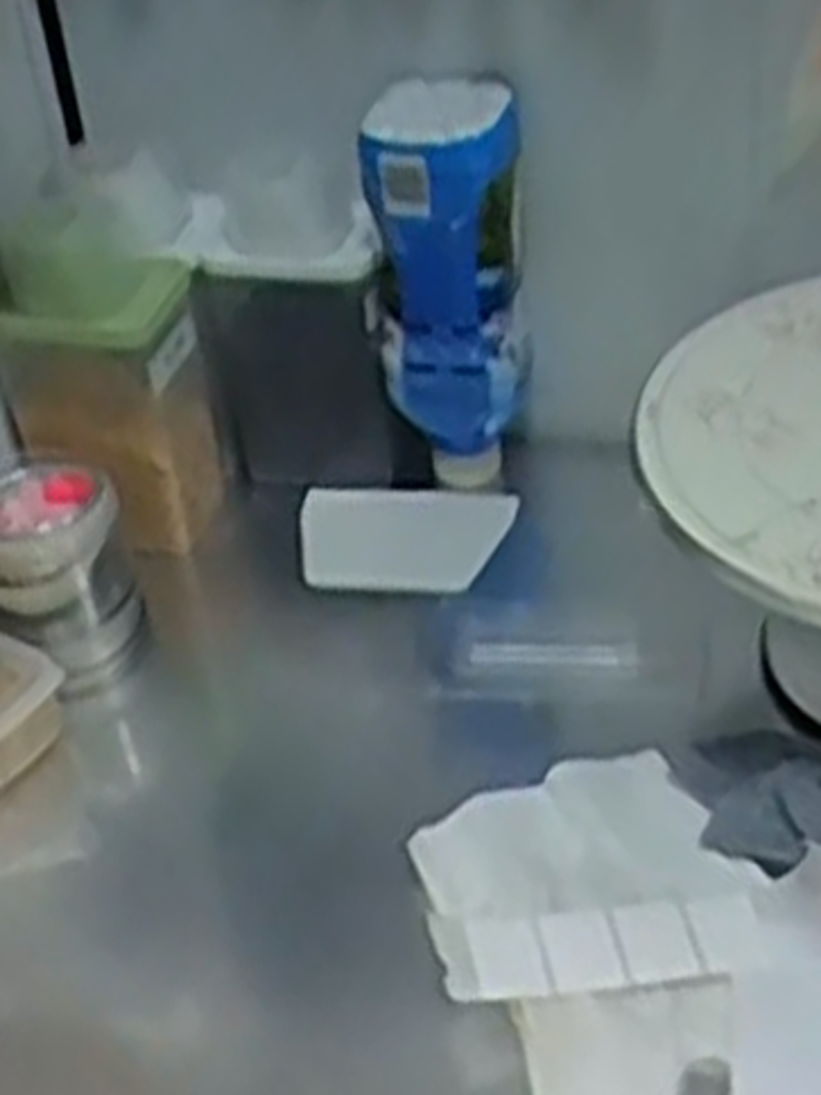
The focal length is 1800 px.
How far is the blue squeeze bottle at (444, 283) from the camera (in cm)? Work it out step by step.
Endpoints: (438, 79), (454, 490)
True size ≈ 23.6 cm
Size in pixels = √((454 - 438)² + (490 - 79)²) = 411 px
Distance from the camera = focal length · true size / size in pixels = 1800 · 23.6 / 411 = 103.4 cm
